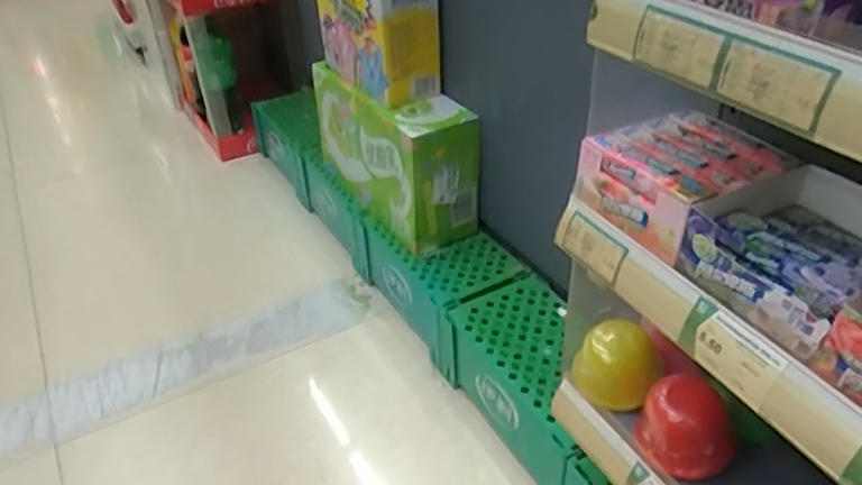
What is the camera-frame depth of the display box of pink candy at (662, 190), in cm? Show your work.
Opposite edges: (574, 192), (798, 163)
Actual size across the line of sight ≈ 17.5 cm
Apparent size = √((798 − 574)² + (192 − 163)²) = 226 px
Focal length ≈ 680 px
Depth = focal length × actual size / apparent size = 680 × 17.5 / 226 = 52.7 cm
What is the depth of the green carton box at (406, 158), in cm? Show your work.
Opposite edges: (313, 64), (473, 233)
Actual size across the line of sight ≈ 37.5 cm
Apparent size = √((473 − 313)² + (233 − 64)²) = 233 px
Depth = focal length × actual size / apparent size = 680 × 37.5 / 233 = 109.4 cm
